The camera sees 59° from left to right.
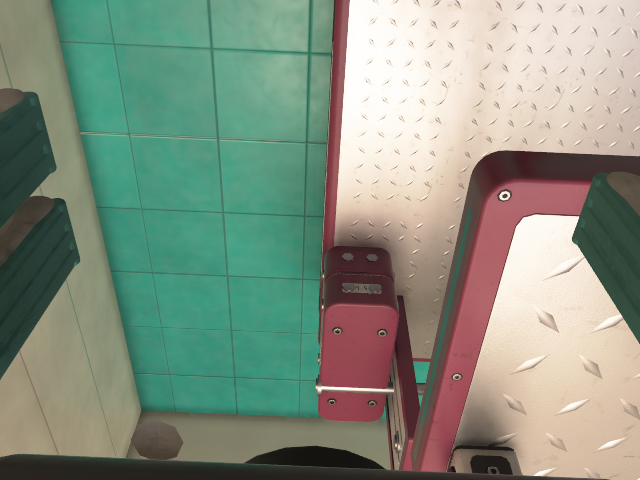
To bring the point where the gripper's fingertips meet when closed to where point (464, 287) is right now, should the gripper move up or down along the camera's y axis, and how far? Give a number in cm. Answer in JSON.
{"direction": "down", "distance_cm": 3.0}

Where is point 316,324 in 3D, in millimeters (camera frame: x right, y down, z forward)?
(-9, 215, 1451)

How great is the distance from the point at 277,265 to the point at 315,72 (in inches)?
18.56

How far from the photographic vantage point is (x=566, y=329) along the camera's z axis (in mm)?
245

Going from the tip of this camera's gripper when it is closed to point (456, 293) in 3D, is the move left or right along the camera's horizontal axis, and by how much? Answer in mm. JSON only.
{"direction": "right", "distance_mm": 58}

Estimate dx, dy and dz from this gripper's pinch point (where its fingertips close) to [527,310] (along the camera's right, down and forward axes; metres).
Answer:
(0.087, 0.040, 0.107)

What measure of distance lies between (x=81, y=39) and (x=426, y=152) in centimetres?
66.6

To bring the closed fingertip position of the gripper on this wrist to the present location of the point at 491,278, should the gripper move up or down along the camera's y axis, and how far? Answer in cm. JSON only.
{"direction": "down", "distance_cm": 2.6}

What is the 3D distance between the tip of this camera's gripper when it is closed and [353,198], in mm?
826

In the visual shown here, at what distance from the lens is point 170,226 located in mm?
1285

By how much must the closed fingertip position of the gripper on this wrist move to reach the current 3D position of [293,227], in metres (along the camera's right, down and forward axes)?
(-0.060, -0.017, 1.147)

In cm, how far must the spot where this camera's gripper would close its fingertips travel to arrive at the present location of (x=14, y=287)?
6.7

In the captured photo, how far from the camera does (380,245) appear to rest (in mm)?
1009

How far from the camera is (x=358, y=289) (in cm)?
90.8

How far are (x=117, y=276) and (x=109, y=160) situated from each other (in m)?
0.316

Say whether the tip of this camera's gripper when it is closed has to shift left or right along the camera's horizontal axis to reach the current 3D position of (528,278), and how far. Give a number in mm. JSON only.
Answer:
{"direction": "right", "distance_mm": 84}

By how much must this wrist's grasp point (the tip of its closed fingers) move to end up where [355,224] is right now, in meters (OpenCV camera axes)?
(0.061, -0.016, 0.852)

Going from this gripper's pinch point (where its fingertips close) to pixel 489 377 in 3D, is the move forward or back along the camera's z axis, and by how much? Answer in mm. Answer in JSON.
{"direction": "forward", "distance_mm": 131}

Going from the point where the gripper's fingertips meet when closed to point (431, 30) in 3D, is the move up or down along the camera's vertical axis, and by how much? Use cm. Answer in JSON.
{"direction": "up", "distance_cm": 28.2}

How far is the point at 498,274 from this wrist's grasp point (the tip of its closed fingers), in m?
0.123
